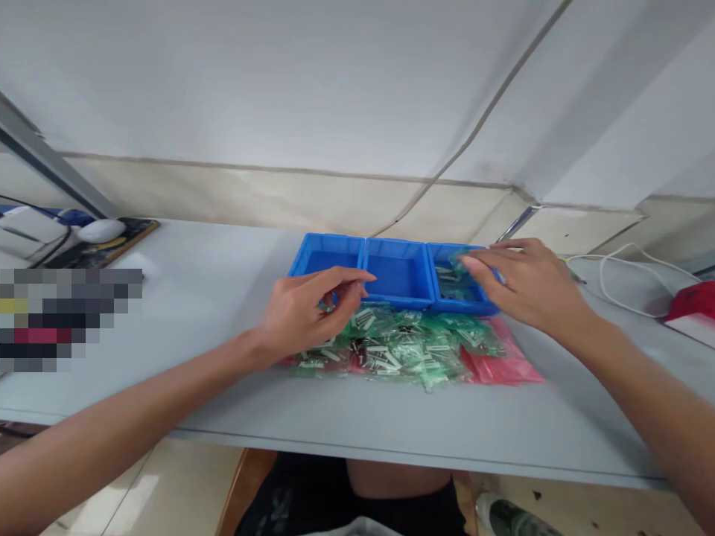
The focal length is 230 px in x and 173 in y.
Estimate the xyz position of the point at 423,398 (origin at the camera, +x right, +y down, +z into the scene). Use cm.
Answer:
(6.9, 18.0, 24.9)

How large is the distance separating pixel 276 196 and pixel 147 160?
25.0 cm

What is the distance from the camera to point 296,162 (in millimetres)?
423

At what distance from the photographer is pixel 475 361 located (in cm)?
27.0

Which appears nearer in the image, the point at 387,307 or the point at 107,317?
the point at 387,307

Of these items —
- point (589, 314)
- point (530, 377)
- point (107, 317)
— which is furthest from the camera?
point (107, 317)

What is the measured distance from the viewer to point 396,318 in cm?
29.2

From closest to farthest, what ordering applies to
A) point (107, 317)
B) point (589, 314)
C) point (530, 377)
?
point (589, 314), point (530, 377), point (107, 317)

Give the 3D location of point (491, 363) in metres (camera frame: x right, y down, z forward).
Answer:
(0.152, 0.144, 0.271)

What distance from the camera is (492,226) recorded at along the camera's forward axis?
0.490m

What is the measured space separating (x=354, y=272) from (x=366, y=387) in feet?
0.557

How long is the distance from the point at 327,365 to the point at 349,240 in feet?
0.788

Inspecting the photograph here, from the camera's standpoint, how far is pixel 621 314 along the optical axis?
0.384 metres

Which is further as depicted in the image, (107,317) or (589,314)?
(107,317)

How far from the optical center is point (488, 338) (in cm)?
29.4

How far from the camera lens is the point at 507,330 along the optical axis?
0.325 meters

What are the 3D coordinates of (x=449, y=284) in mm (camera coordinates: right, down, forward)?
(145, 35, 375)

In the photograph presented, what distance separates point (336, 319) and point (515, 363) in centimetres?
23.2

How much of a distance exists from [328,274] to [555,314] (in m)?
0.218

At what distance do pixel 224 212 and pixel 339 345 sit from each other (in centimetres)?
45.6

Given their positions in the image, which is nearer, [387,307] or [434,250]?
[387,307]

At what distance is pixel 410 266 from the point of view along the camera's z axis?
1.363 feet

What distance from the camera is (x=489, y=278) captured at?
258 mm
